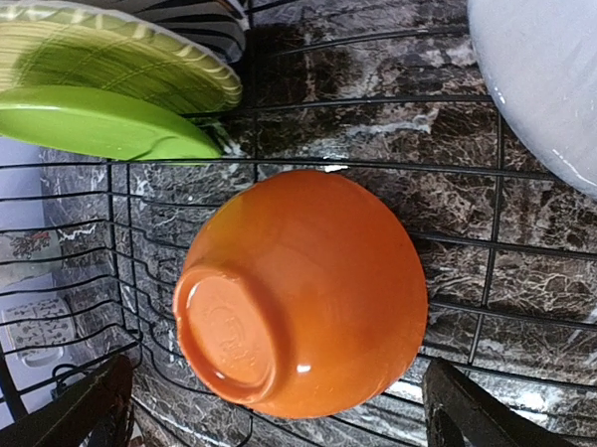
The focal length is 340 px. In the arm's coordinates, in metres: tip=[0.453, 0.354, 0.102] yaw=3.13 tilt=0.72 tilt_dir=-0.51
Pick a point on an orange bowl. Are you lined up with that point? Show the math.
Orange bowl: at (301, 293)
Where the gripper would land if lowered vertically: (287, 374)
Gap right in the image ≈ -0.001 m
Gap up in the image ≈ 0.026 m
Image right, in the arm's axes = (cos(yaw), sin(yaw)) = (cos(3.13), sin(3.13)) = (-1.000, 0.012)
Image up, in the arm's axes = (-sin(yaw), cos(yaw)) = (-0.012, -1.000)
Move = gap right × image right + gap up × image up = -0.001 × (-1.000, 0.012) + 0.026 × (-0.012, -1.000) = (0.001, -0.026) m
Target = tip + move = (0.453, 0.354) + (0.001, -0.026) = (0.454, 0.328) m
Length of the move = √(0.001² + (-0.026)²) = 0.026 m
Lined up (within 0.02 m)? 0.026 ≥ 0.02, so no
